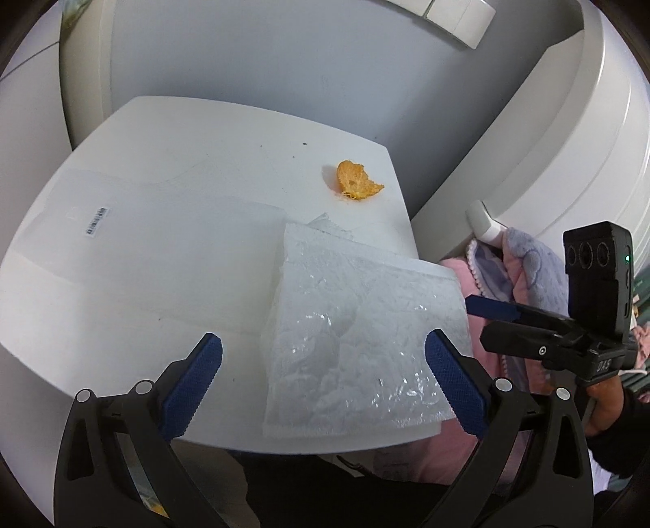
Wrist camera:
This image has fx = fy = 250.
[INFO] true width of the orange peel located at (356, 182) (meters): 0.04
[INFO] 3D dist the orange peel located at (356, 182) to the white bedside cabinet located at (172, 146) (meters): 0.18
